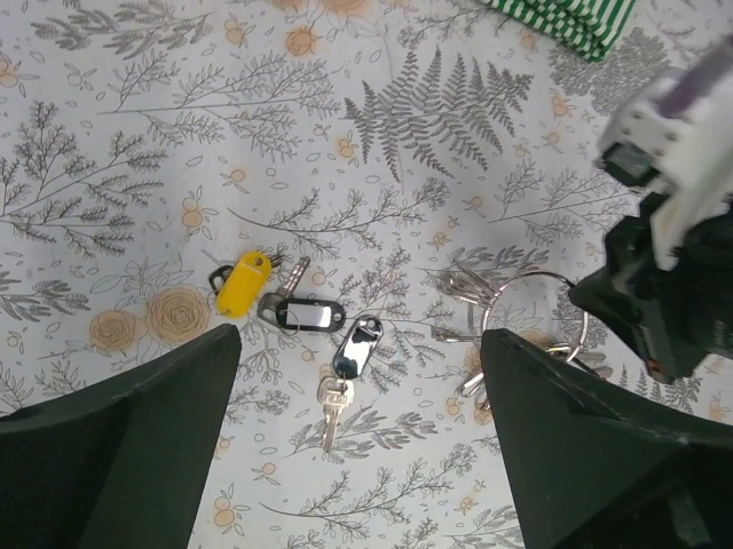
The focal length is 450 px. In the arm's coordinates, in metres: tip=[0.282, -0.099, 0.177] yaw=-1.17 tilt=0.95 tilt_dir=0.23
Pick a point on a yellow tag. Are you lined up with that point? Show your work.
Yellow tag: pixel (237, 294)
Going straight down, the gripper lands at: (305, 318)
Offset right in the picture ≈ -0.046 m
Offset up in the picture ≈ 0.017 m
Picture right, in the arm's axes = (cos(yaw), sin(yaw)) = (cos(-1.17), sin(-1.17)) = (0.390, -0.921)
Picture up, in the arm's axes = (-sin(yaw), cos(yaw)) = (0.921, 0.390)
Move = offset right · picture right + offset up · picture up = -0.046 · (0.390, -0.921) + 0.017 · (0.921, 0.390) = (-0.002, 0.049) m
Target = tip + move = (0.282, -0.099) + (-0.002, 0.049) = (0.280, -0.050) m
Length of the move = √((-0.002)² + 0.049²) = 0.049 m
Lined up (within 0.02 m)? 0.049 ≥ 0.02, so no
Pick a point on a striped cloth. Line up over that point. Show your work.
Striped cloth: pixel (589, 25)
Going straight down, the gripper lands at: (305, 318)
Offset right in the picture ≈ 0.209 m
Offset up in the picture ≈ 0.225 m
Picture right, in the arm's axes = (cos(yaw), sin(yaw)) = (cos(-1.17), sin(-1.17)) = (0.390, -0.921)
Picture up, in the arm's axes = (-sin(yaw), cos(yaw)) = (0.921, 0.390)
Move = offset right · picture right + offset up · picture up = 0.209 · (0.390, -0.921) + 0.225 · (0.921, 0.390) = (0.289, -0.105) m
Target = tip + move = (0.282, -0.099) + (0.289, -0.105) = (0.571, -0.204) m
Length of the move = √(0.289² + (-0.105)²) = 0.307 m
Lined up already (within 0.02 m)? 0.307 ≥ 0.02, so no
